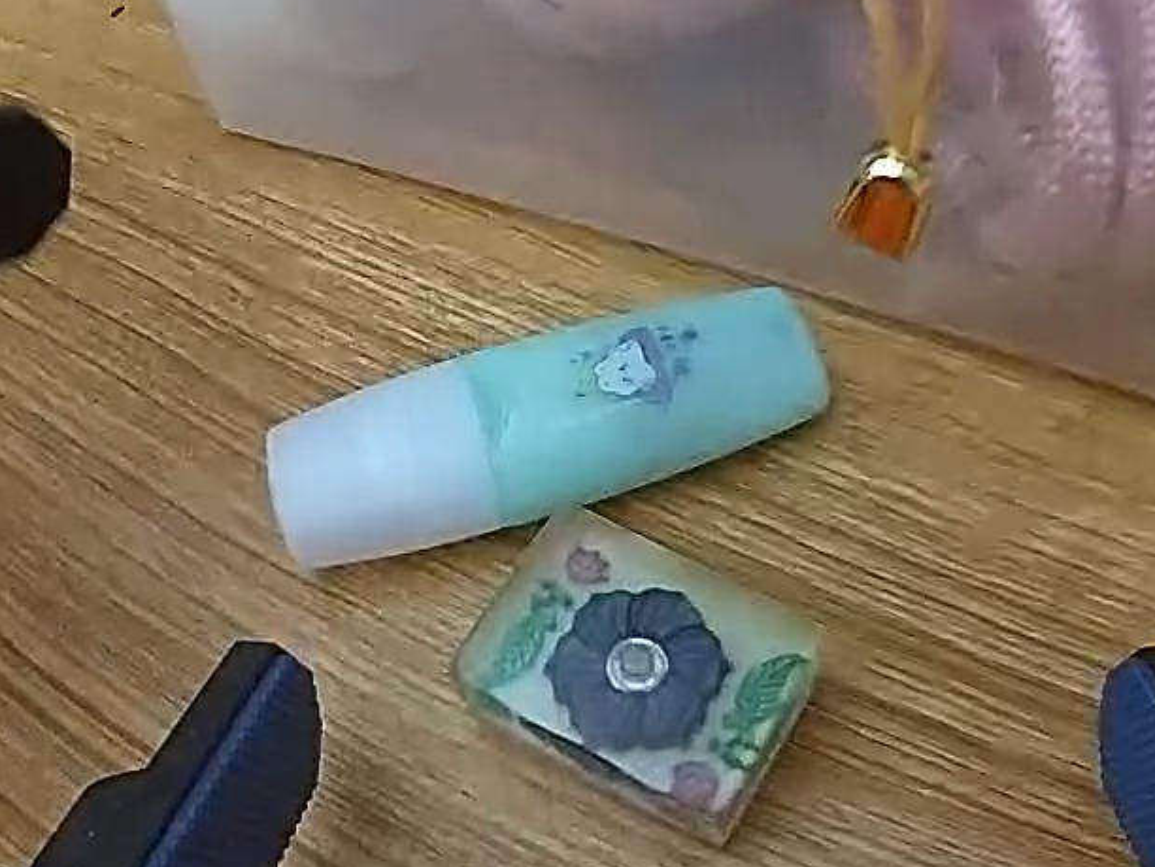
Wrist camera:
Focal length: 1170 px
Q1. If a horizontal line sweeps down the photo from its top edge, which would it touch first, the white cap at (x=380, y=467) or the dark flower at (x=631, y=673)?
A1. the white cap

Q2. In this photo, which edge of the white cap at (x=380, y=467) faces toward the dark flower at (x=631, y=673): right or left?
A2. right

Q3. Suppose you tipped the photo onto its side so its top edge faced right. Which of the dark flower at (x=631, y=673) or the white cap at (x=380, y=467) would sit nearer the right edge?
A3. the white cap

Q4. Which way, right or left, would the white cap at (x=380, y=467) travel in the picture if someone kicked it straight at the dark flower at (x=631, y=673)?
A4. right

